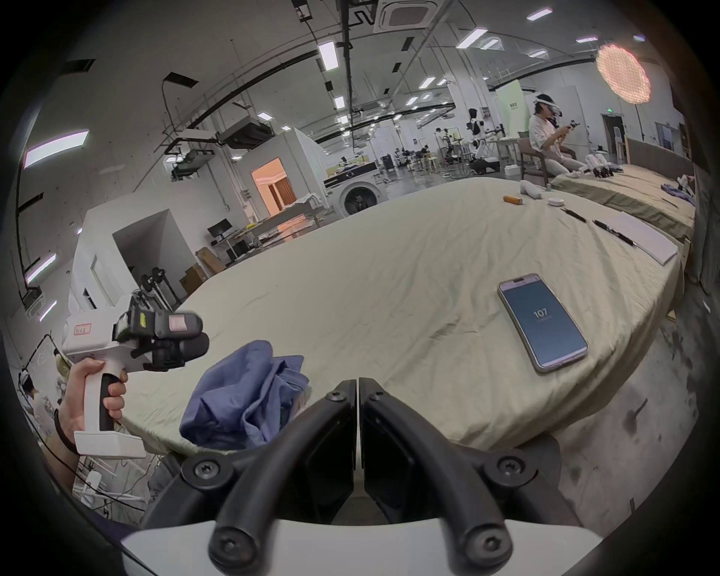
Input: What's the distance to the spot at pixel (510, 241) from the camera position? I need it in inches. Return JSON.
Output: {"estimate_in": 14.2}
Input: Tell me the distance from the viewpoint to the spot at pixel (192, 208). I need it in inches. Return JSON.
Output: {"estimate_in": 182.3}
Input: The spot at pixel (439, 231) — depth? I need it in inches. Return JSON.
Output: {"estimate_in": 20.7}
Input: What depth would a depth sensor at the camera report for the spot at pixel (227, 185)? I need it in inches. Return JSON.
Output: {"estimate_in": 216.4}
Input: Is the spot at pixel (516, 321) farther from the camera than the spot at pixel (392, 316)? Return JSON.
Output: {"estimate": false}
